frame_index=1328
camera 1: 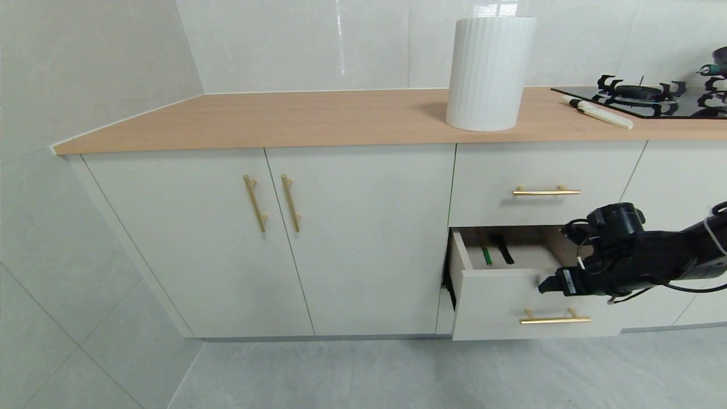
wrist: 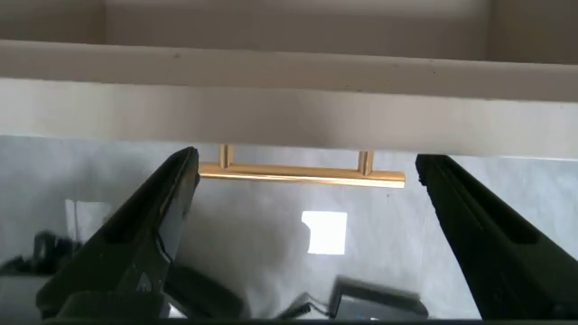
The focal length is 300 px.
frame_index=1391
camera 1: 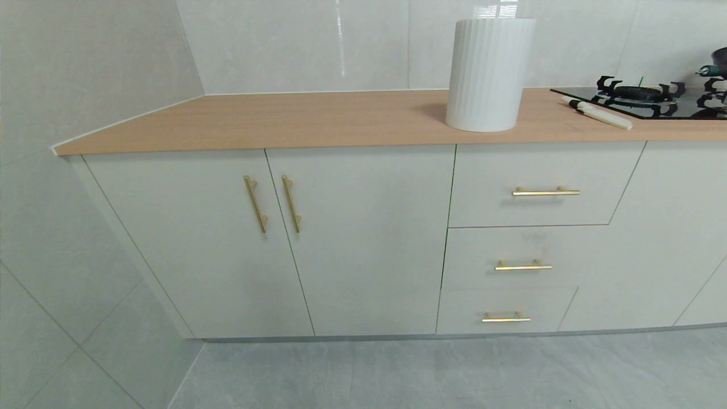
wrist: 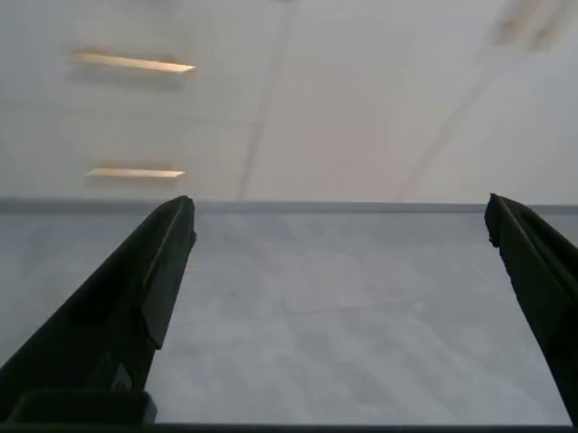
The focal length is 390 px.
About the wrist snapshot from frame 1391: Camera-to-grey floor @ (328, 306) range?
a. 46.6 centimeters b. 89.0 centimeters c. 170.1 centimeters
b
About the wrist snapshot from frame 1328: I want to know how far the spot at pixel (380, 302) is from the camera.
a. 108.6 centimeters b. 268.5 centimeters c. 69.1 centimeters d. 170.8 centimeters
c
